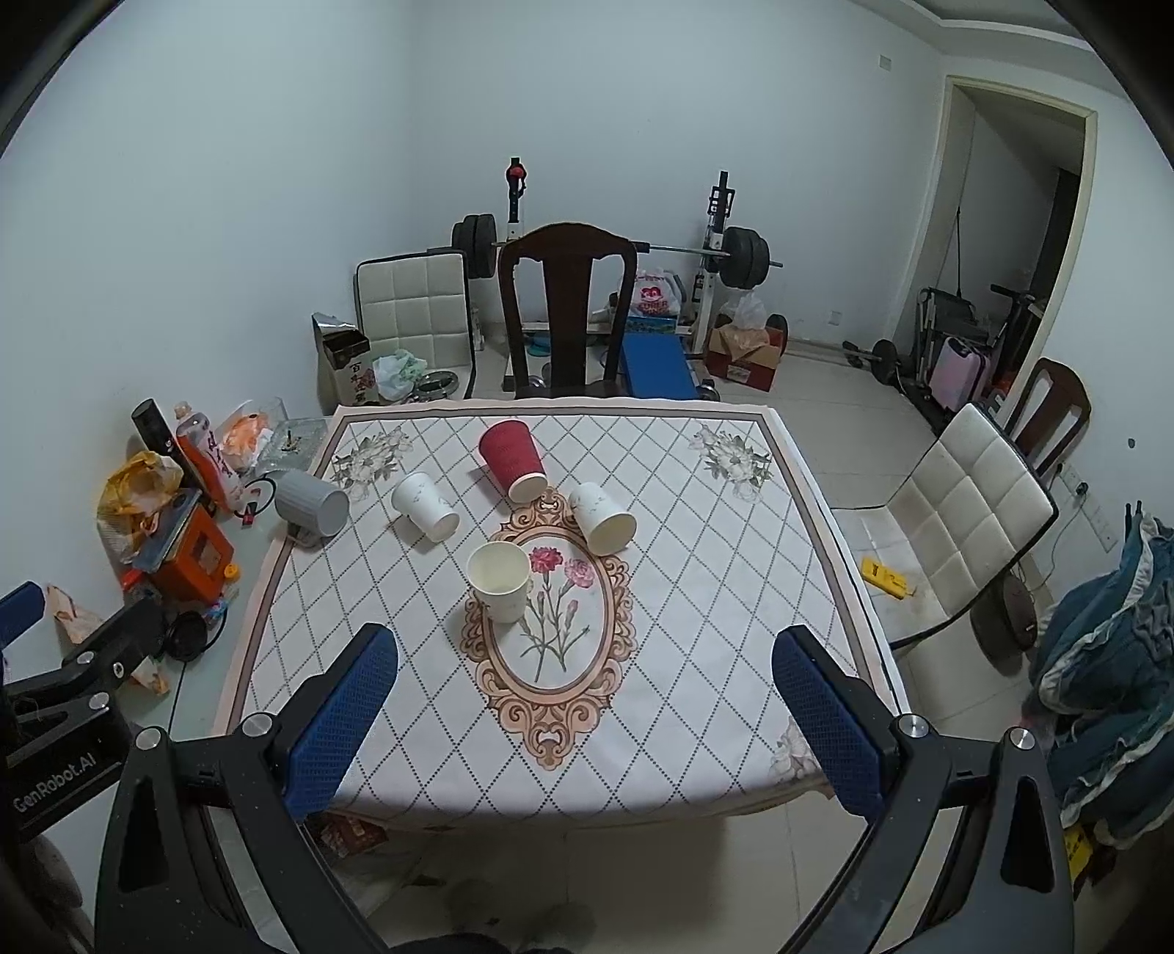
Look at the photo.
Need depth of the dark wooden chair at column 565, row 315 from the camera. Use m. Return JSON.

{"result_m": 1.331}

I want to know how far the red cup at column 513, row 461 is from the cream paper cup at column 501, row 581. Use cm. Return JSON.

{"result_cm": 21.0}

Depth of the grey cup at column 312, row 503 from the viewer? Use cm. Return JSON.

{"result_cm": 57.0}

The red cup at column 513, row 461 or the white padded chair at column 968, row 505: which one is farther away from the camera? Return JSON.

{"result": "white padded chair"}

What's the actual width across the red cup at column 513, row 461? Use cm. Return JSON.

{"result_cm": 8.0}

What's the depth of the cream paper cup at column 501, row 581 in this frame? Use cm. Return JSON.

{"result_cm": 50.6}

